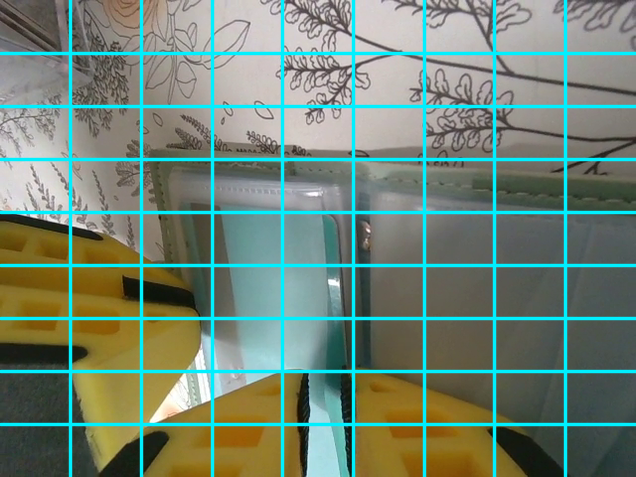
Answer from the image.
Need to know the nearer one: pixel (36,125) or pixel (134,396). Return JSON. {"result": "pixel (134,396)"}
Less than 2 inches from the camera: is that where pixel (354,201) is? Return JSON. {"result": false}
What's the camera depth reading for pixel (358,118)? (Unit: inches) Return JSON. {"result_in": 3.2}
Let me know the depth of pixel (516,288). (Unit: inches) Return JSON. {"result_in": 2.6}
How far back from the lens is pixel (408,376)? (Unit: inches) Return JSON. {"result_in": 3.3}
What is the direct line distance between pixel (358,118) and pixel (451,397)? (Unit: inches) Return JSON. {"result_in": 2.4}
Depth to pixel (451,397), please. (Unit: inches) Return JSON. {"result_in": 3.1}
